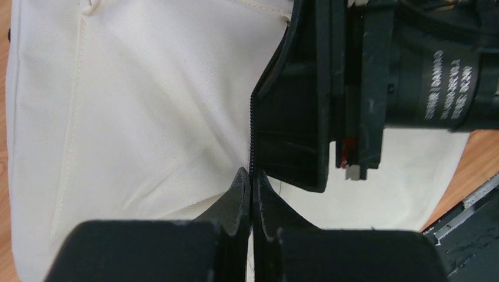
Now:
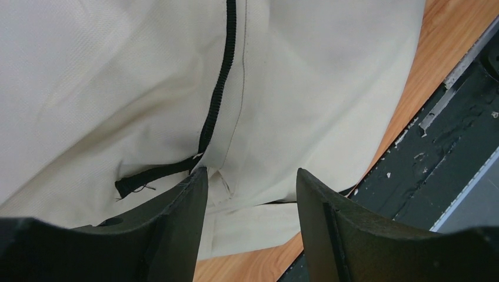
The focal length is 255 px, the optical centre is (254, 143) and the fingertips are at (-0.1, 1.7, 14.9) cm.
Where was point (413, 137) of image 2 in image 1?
[427, 243]
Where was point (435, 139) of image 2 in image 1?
[448, 250]
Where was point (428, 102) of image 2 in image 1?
[445, 216]
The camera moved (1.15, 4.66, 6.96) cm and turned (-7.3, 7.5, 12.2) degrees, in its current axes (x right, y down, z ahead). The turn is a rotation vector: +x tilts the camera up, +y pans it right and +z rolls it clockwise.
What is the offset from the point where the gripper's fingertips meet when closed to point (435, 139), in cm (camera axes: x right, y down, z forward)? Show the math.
In image 1: (448, 250)
Lens distortion: small
With the camera's turn undone = (448, 250) rotated by (7.3, -7.5, -12.2) degrees = (407, 172)
Shift in y = 172 - 139 = 33 px
Pixels from centre = 172 - 143 = 29 px
Depth = (focal length * move down - pixels from centre * move ahead) / shift = (255 * 4.66 - 29 * 6.96) / 33 = (1188.3 - 201.84) / 33 = 986.46 / 33 = 29.9 cm
Right of the camera: about 21.5 cm
Down from the camera: about -0.5 cm
Offset = (right, down, depth) - fingertips = (21.5, -0.5, 29.9) - (-0.1, 1.7, 14.9) = (21.6, -2.2, 15.0) cm
Between the fingers? no
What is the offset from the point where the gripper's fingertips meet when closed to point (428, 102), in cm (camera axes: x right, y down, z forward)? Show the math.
In image 1: (445, 216)
Lens distortion: small
With the camera's turn undone = (445, 216) rotated by (7.3, -7.5, -12.2) degrees = (401, 143)
Shift in y = 143 - 102 = 41 px
Pixels from centre = 143 - 143 = 0 px
Depth = (focal length * move down - pixels from centre * move ahead) / shift = (255 * 4.66 - 0 * 6.96) / 41 = (1188.3 - 0) / 41 = 1188.3 / 41 = 29.0 cm
Right of the camera: about 20.0 cm
Down from the camera: about -4.7 cm
Offset = (right, down, depth) - fingertips = (20.0, -4.7, 29.0) - (-0.1, 1.7, 14.9) = (20.1, -6.4, 14.1) cm
Between the fingers? no
